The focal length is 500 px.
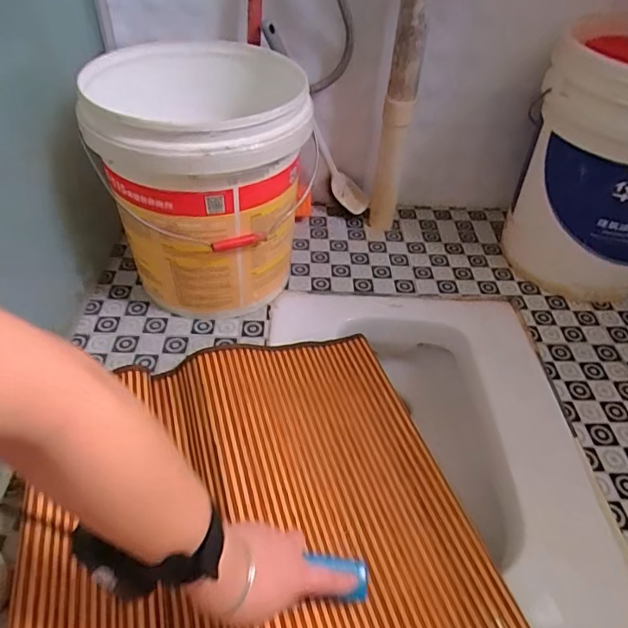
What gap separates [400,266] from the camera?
0.91 m

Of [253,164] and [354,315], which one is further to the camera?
[354,315]

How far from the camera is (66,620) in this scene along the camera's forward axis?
1.337 ft

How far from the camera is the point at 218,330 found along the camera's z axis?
2.515 feet

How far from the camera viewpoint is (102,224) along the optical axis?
2.968ft

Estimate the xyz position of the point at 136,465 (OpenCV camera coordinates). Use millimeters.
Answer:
(-99, 84, 276)

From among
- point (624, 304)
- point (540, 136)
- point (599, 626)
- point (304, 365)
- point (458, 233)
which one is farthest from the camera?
point (458, 233)

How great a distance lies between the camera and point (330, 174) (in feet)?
3.03

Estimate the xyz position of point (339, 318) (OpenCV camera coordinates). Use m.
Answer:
(0.042, 0.008, 0.817)

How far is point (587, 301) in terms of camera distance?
855 mm

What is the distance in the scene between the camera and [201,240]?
0.66 metres

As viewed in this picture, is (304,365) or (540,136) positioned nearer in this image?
(304,365)

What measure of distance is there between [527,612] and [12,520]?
1.833 feet

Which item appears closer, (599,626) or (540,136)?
(599,626)

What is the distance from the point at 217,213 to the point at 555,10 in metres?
0.69

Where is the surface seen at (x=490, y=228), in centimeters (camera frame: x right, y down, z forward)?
(35.1, -17.0, 98.9)

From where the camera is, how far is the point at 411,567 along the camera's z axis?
21.16 inches

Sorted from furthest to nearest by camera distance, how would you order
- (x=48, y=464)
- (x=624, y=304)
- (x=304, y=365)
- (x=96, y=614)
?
(x=624, y=304) > (x=304, y=365) > (x=96, y=614) > (x=48, y=464)

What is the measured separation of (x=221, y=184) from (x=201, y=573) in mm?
429

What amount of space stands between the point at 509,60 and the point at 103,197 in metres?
0.77

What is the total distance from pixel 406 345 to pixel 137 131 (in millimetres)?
548

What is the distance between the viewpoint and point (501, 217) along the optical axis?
1.02 meters

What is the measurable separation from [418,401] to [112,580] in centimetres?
60.7
